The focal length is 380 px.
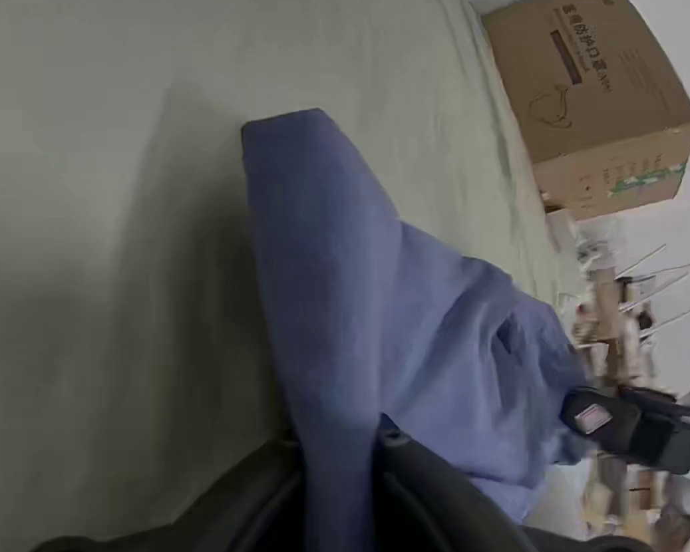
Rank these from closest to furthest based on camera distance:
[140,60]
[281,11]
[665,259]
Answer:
1. [140,60]
2. [281,11]
3. [665,259]

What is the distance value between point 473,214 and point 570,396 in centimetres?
17.7

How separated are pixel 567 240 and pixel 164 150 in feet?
4.01

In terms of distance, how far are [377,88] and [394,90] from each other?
1.04 inches

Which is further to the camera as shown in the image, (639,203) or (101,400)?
(639,203)

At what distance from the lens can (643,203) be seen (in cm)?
104.0

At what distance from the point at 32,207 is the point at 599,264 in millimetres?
1744

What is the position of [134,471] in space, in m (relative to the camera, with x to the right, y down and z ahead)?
(-0.052, 0.049, 0.077)

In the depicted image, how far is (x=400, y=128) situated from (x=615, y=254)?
153.3 centimetres

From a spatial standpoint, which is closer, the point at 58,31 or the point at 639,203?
the point at 58,31

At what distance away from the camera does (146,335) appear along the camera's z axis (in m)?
0.09

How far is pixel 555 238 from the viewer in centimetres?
107.7

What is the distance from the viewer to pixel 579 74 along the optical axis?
807 mm

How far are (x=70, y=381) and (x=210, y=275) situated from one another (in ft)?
0.16

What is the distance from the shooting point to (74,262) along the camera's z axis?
7.4 cm

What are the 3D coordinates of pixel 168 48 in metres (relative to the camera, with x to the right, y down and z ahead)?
(-0.058, -0.074, 0.101)

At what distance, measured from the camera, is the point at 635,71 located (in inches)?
27.78

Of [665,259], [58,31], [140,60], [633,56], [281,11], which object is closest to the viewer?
[58,31]

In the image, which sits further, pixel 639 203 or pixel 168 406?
pixel 639 203

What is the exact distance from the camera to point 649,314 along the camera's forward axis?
2.31 meters

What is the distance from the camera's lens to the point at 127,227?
0.09 meters

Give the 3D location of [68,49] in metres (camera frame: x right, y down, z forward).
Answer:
(-0.076, -0.061, 0.073)

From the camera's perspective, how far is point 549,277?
27.51 inches
